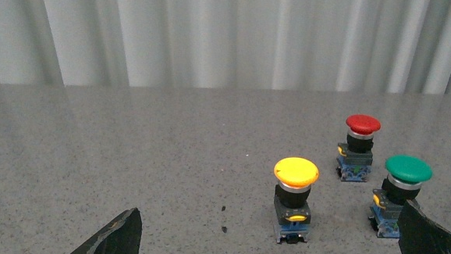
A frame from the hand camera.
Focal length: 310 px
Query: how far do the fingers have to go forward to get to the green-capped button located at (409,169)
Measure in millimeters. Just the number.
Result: 150
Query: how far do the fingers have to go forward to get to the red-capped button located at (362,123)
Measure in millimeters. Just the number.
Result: 243
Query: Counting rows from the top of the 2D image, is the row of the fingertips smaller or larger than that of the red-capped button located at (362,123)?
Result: larger
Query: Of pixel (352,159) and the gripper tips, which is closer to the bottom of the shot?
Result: the gripper tips
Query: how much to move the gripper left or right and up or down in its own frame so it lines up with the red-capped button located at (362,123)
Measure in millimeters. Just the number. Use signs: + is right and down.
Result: +135, +81
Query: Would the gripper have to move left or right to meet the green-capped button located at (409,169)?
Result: right
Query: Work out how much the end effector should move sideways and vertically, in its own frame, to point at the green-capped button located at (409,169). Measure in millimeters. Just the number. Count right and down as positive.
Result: +144, +82
